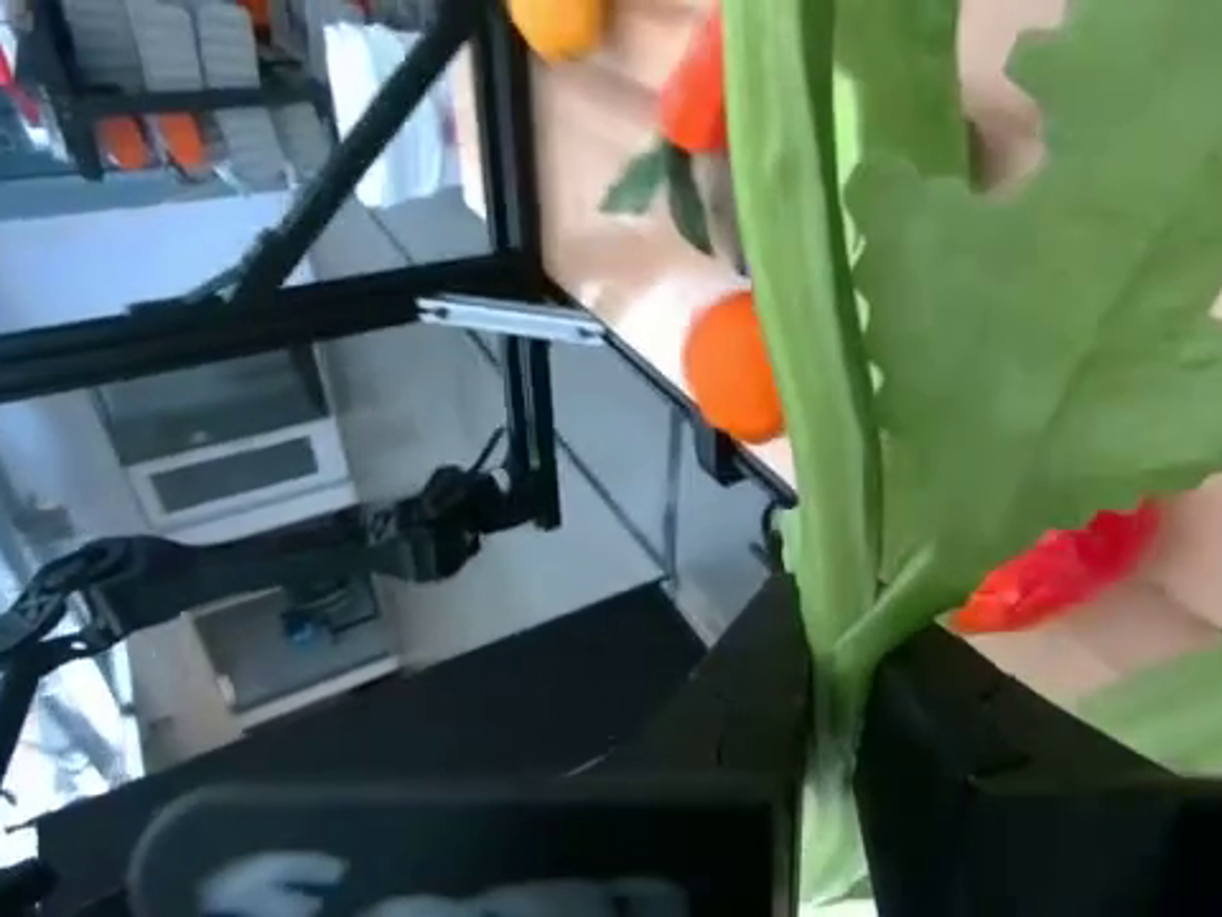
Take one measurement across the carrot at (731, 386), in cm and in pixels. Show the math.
Actual size ≈ 6.7 cm
Edges: (710, 307), (746, 442)
Apparent size = sqrt((746 - 710)^2 + (442 - 307)^2) = 140 px
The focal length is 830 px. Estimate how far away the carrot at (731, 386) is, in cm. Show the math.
Distance from the camera = focal length * actual size / apparent size = 830 * 6.7 / 140 = 39.7 cm
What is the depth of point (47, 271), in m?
4.60
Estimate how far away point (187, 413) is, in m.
5.29
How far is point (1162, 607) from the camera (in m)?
0.30
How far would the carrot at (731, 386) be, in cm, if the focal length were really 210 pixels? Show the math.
Distance from the camera = focal length * actual size / apparent size = 210 * 6.7 / 140 = 10.1 cm
